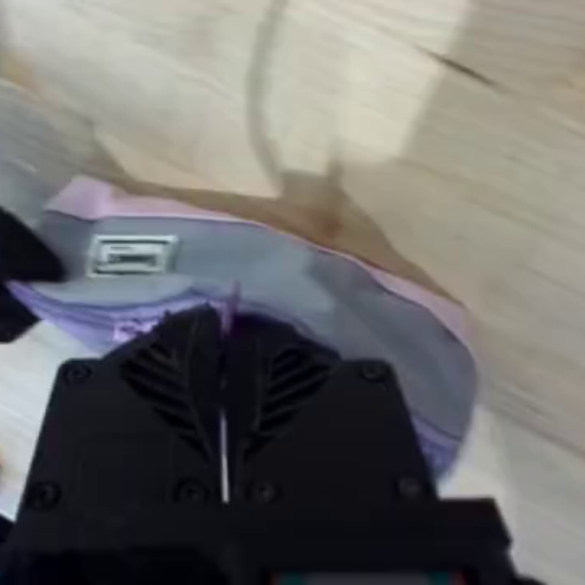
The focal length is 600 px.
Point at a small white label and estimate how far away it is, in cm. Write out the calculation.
Pixel: (125, 254)
Edges: (90, 255), (171, 255)
Apparent span = 171 - 90 = 81 px
Real span ≈ 3.8 cm
Depth = focal length × real span / apparent span = 600 × 3.8 / 81 = 28.1 cm
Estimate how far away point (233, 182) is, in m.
0.28
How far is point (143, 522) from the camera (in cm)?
9.9
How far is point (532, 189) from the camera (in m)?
0.24
